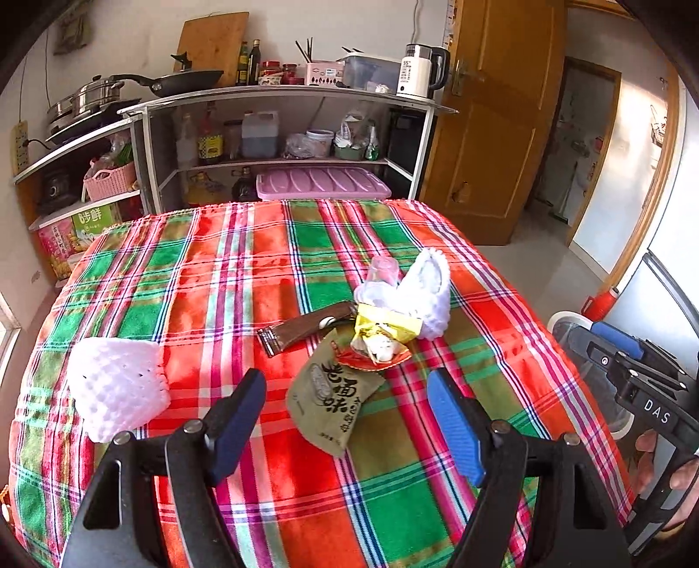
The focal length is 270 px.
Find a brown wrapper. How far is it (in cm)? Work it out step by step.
Position in the image: (306, 327)
Edges: (261, 345), (354, 302)
Size in the image = √((354 − 261)² + (345 − 302)²) = 102 px
True size ≈ 8.6 cm
Distance from the camera = focal length × true size / size in the image = 270 × 8.6 / 102 = 22.8 cm
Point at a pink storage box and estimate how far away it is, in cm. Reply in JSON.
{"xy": [320, 183], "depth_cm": 100.1}
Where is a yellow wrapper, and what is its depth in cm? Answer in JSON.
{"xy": [384, 335], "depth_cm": 19.0}
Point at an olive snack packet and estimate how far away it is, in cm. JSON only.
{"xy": [333, 404], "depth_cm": 16.2}
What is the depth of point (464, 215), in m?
1.283
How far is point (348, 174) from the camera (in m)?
1.127
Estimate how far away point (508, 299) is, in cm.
27.9
